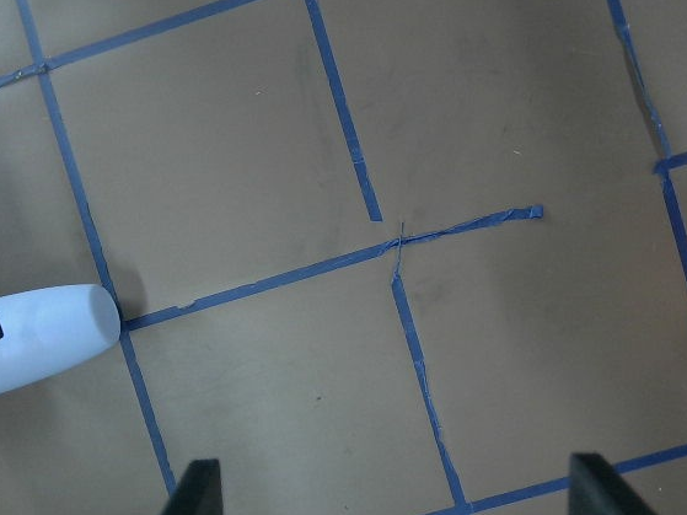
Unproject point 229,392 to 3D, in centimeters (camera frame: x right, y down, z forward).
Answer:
(-10.1, 12.0, 50.5)

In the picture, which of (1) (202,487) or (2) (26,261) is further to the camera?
(2) (26,261)

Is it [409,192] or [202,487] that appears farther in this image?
[409,192]

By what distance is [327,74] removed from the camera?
48.3 centimetres

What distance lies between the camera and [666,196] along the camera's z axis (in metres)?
0.47

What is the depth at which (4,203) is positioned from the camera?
19.96 inches

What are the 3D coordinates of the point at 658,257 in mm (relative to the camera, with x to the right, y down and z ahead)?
(264, 0, 475)

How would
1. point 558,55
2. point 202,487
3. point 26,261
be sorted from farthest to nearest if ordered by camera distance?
point 26,261, point 558,55, point 202,487

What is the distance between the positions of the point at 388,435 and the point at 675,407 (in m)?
0.25

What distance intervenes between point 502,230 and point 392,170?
0.11 m

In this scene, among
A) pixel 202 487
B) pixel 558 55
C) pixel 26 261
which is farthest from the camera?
pixel 26 261

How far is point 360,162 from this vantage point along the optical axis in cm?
48.6

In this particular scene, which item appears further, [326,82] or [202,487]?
[326,82]

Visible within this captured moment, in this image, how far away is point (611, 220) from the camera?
476 mm

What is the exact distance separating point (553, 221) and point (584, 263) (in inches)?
1.73

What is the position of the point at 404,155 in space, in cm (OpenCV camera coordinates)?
(5.2, -8.6, 48.3)

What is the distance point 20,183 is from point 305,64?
0.27 m

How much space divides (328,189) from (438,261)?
112 mm

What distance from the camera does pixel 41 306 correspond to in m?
0.45

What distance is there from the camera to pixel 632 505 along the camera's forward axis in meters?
0.12

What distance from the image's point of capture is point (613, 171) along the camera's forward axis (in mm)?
474

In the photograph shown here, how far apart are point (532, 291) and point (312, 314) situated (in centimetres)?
18.9

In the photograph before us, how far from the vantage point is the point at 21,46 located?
0.50 meters
